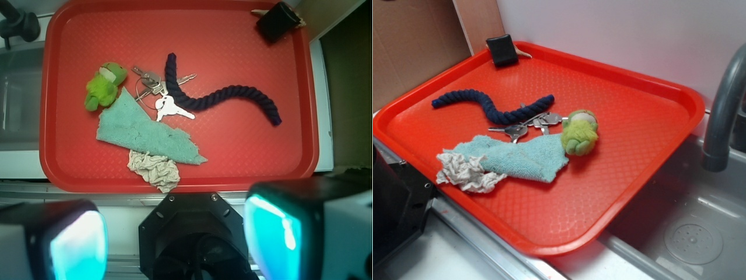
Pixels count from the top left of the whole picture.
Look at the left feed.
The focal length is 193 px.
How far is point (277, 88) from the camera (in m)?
0.29
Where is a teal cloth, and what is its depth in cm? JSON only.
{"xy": [145, 132], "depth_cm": 26.8}
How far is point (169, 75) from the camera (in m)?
0.27
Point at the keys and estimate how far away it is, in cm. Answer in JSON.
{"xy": [162, 99], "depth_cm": 27.9}
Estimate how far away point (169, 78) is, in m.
0.27
